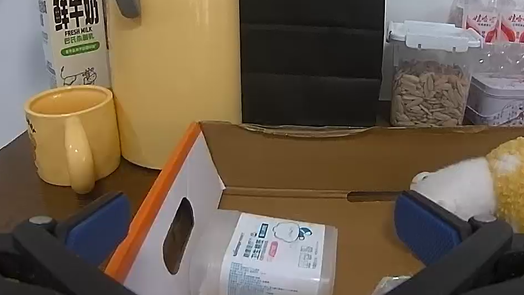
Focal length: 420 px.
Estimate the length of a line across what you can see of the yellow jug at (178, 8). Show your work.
Physical size ≈ 13.0 cm
Edge pixels: (107, 13), (238, 4)
Apparent size = √((238 - 107)² + (13 - 4)²) = 131 px
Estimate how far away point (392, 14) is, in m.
0.594
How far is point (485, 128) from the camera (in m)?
0.332
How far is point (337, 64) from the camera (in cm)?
50.8
